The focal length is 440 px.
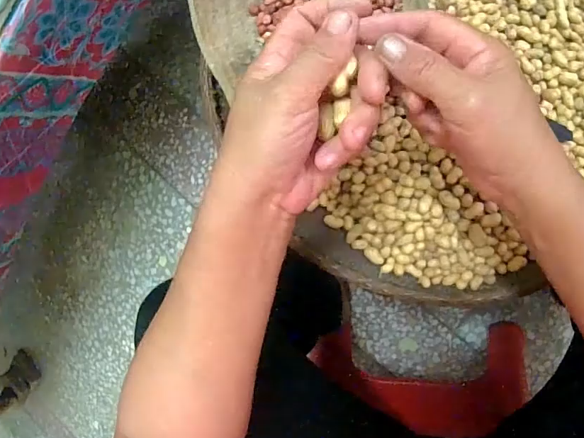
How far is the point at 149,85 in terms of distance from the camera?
0.803m

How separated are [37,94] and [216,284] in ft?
1.156

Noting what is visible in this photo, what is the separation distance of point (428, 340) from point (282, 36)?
64.6 cm

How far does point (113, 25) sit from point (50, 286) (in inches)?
28.55

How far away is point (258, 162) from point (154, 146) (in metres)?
0.658

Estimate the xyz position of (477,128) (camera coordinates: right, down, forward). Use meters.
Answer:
(0.094, -0.047, 0.204)

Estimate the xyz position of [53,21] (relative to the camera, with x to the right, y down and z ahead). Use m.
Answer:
(-0.254, -0.200, 0.366)

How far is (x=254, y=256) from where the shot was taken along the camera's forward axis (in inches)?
10.06

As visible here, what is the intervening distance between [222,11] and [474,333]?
0.659m

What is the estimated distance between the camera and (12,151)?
1.476 ft

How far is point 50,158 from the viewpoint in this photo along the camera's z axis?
89.0 centimetres

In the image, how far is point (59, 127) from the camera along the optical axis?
502mm

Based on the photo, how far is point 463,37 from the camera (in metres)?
0.217

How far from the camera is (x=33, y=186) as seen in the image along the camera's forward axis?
904mm

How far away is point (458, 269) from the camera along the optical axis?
0.406 m

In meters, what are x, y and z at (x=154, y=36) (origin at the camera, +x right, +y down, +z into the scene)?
(-0.282, -0.358, 0.779)

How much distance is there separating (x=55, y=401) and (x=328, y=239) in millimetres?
1031

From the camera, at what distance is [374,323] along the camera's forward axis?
761 millimetres
